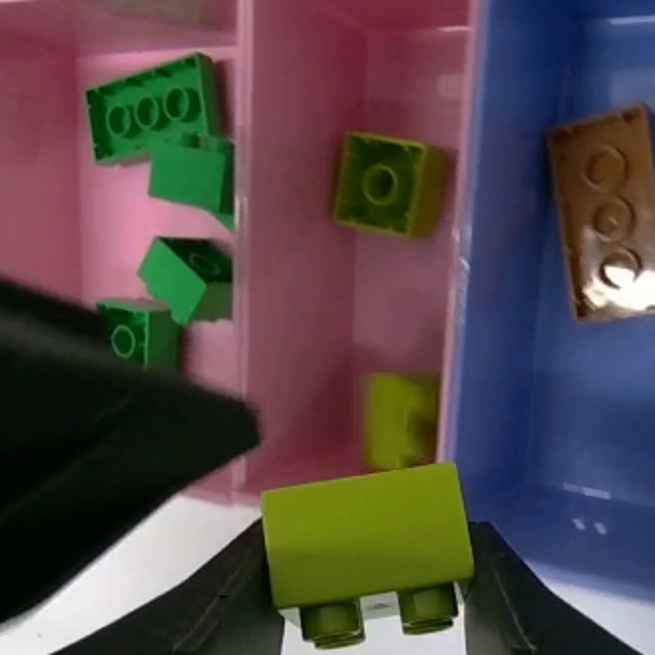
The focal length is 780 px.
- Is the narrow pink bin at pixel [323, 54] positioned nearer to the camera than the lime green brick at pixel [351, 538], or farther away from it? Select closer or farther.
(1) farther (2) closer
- (1) farther
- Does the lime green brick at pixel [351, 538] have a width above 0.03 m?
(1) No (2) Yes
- (1) No
